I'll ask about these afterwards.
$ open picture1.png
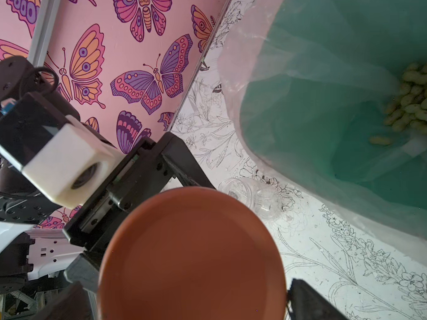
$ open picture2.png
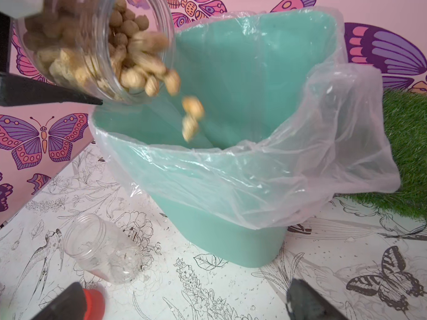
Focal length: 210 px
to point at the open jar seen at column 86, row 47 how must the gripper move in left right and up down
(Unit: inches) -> left 2.8 inches, up 3.8 inches
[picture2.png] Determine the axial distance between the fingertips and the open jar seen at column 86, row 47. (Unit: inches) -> 4.2 inches
